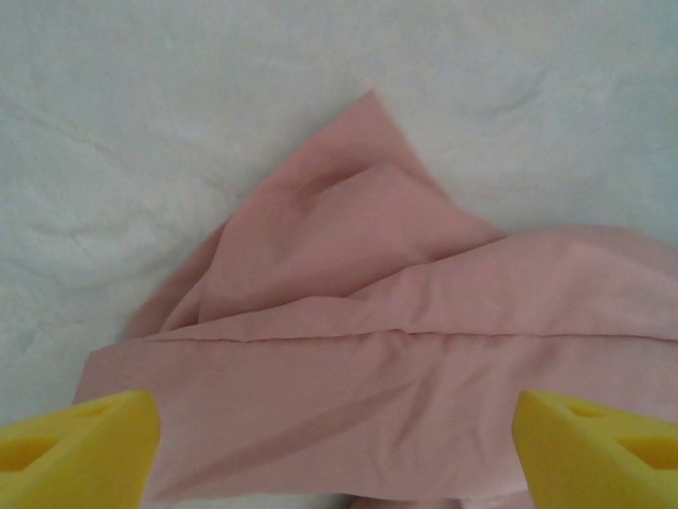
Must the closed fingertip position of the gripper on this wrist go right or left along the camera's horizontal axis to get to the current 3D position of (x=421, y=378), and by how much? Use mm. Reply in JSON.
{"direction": "right", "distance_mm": 41}

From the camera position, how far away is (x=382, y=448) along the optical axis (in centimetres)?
18.5

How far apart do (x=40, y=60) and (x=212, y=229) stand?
103 mm

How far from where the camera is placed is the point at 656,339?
0.24 m

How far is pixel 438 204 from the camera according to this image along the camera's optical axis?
22.0 centimetres

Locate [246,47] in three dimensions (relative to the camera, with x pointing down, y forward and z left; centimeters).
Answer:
(-10.6, 21.0, 4.4)

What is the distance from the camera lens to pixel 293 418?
182mm

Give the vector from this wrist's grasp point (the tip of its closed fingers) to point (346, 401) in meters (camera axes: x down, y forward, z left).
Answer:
(0.031, 0.097, -0.006)

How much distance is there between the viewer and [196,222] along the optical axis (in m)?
0.20

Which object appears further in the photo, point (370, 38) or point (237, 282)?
point (370, 38)

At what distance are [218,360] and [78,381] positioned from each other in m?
0.06

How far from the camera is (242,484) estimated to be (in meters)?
0.18

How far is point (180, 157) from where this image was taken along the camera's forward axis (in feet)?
0.65

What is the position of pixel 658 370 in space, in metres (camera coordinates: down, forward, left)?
(0.065, 0.235, -0.186)

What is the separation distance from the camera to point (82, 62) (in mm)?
186

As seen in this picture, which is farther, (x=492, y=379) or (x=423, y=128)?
(x=423, y=128)

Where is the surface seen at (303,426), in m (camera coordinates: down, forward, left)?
(0.075, 0.183, 0.013)

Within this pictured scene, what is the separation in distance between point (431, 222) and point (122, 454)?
17.7 cm

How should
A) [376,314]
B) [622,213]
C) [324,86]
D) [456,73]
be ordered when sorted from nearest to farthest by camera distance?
[376,314]
[324,86]
[456,73]
[622,213]

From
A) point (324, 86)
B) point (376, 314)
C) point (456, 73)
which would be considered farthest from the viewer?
point (456, 73)

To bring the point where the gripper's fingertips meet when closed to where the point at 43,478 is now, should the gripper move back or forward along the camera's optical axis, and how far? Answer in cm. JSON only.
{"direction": "back", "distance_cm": 3.4}

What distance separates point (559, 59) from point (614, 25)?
0.06 m

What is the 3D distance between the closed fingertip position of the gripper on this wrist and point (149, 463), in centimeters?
4.2

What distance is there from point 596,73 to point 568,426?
0.31m

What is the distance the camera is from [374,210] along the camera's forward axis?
0.21m

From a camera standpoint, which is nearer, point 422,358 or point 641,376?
point 422,358

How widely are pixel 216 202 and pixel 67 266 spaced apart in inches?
2.80
